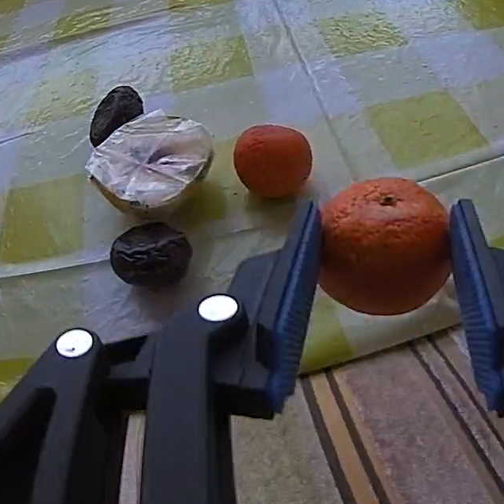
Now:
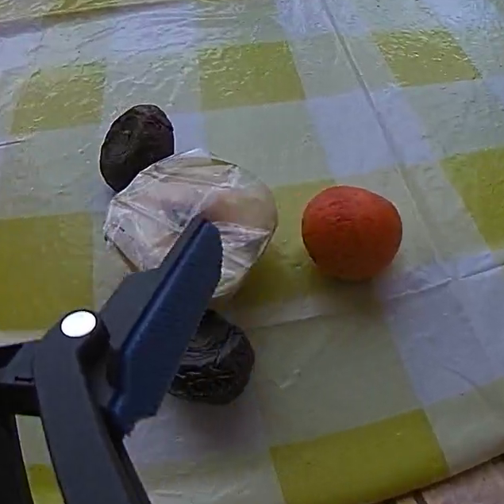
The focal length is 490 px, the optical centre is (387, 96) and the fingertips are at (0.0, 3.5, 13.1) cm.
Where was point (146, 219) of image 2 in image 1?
[116, 159]
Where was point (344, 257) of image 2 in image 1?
[264, 174]
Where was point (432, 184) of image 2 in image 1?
[354, 127]
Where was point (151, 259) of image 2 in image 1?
[119, 185]
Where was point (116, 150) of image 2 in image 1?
[100, 122]
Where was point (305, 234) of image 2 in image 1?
[236, 164]
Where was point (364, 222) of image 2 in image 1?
[277, 145]
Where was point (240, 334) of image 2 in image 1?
[180, 235]
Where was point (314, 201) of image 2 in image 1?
[241, 138]
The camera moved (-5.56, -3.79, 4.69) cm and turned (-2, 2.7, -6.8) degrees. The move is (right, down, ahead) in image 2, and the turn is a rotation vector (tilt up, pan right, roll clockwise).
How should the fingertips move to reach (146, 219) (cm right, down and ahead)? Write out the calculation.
In image 1: (116, 159)
Lens distortion: too large to triangulate
Depth: about 15.8 cm
Right of the camera: about -8.7 cm
Down from the camera: about 4.4 cm
Offset = (right, down, depth) - fingertips = (-8.7, 4.4, 15.8) - (0.0, 3.5, 13.1) = (-8.7, 0.9, 2.7) cm
Between the fingers? no
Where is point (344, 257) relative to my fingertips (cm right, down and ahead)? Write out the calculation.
In image 1: (264, 174)
Lens distortion: small
With the camera's turn undone = (264, 174) rotated by (2, -2.7, 6.8) degrees = (232, 141)
Disparity in y = 141 - 257 = -116 px
Pixels from centre = 141 - 96 = 45 px
Depth = (focal length * move down - pixels from centre * move ahead) / disparity = (490 * (-3.79) - 45 * 4.69) / (-116) = (-1857.1 - 211.05) / (-116) = -2068.15 / (-116) = 17.8 cm
Right of the camera: about -1.6 cm
Down from the camera: about 6.1 cm
Offset = (right, down, depth) - fingertips = (-1.6, 6.1, 17.8) - (0.0, 3.5, 13.1) = (-1.6, 2.6, 4.7) cm
Between the fingers? no
